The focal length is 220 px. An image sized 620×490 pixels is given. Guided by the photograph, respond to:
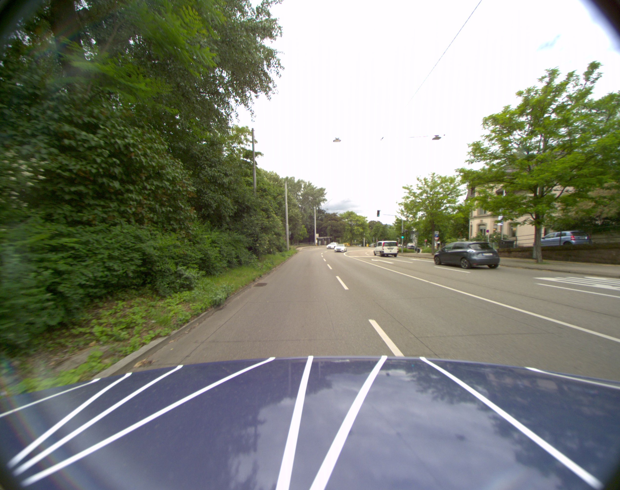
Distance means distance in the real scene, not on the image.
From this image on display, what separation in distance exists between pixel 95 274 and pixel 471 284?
1069cm

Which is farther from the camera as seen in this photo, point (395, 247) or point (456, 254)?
point (395, 247)

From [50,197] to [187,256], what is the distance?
337cm

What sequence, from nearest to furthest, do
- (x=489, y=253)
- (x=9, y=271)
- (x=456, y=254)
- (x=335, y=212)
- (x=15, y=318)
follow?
1. (x=15, y=318)
2. (x=9, y=271)
3. (x=489, y=253)
4. (x=456, y=254)
5. (x=335, y=212)

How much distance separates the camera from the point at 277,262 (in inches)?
658

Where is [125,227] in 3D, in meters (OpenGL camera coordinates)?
(-3.95, 0.42, -4.65)

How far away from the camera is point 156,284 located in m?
5.12

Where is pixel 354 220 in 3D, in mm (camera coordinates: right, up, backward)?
(14963, 9252, -74545)

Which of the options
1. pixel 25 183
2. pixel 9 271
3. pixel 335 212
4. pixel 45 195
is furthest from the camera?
pixel 335 212

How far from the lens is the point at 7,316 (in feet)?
7.72

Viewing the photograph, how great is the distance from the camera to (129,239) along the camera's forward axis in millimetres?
4314

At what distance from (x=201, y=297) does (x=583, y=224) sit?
30.7 meters

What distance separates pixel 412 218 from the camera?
3441 cm

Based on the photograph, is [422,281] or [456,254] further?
[456,254]

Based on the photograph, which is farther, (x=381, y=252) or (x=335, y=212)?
(x=335, y=212)

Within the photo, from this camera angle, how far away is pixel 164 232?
6.08 metres

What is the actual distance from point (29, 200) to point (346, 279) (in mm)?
9365

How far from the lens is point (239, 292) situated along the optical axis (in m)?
7.27

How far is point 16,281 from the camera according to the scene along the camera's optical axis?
2.68 metres

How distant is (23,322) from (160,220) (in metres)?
4.28

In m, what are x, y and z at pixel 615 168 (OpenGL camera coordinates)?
(13.90, 3.60, -9.94)

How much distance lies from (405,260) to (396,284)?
12307 millimetres

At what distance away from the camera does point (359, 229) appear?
69219 millimetres
